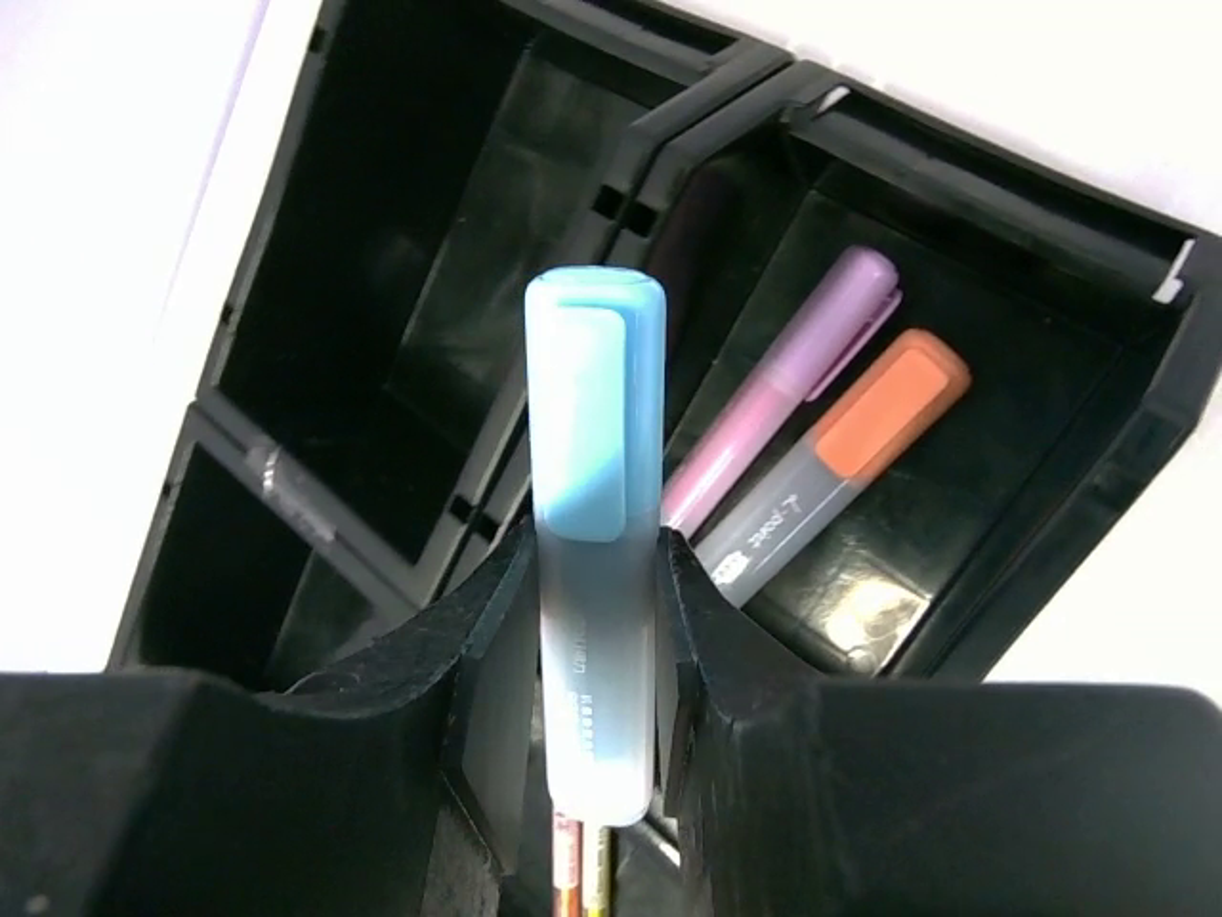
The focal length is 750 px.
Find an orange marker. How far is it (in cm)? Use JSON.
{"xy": [919, 377], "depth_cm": 20.0}
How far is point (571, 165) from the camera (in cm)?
26.6
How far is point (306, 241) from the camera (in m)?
0.24
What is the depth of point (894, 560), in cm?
22.7
